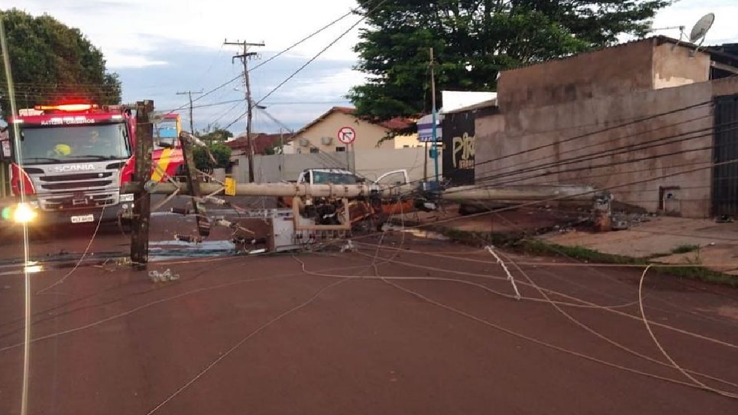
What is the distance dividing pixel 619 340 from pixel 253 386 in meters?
3.60

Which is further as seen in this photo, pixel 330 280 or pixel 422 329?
pixel 330 280

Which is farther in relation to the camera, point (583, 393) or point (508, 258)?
point (508, 258)

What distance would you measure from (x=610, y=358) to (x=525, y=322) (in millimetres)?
1417

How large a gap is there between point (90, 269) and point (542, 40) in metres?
21.3

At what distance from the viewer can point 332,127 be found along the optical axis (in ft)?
159

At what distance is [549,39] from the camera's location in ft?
88.7

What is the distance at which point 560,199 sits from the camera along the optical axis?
519 inches

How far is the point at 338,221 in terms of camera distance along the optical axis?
13562mm

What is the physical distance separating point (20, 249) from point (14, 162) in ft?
7.08

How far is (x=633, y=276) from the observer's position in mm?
9711

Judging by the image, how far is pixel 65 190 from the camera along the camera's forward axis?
1566 cm

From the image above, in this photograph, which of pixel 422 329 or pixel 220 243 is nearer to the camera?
pixel 422 329

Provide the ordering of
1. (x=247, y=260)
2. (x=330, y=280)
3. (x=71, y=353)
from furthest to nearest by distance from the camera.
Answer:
1. (x=247, y=260)
2. (x=330, y=280)
3. (x=71, y=353)

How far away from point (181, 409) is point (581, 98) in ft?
42.7

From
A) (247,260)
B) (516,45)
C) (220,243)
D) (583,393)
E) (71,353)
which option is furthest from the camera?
(516,45)

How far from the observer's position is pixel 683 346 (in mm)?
6176

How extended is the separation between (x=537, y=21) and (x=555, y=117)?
39.1 ft

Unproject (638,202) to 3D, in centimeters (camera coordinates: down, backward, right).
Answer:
(-10, -1377, 572)

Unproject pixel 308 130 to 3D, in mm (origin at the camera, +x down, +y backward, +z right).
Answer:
(-6085, -50844, -4757)

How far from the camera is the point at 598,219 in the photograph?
12758mm

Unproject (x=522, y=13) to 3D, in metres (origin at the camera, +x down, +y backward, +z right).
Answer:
(-8.03, -26.84, 6.36)

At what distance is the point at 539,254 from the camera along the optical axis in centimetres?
1230
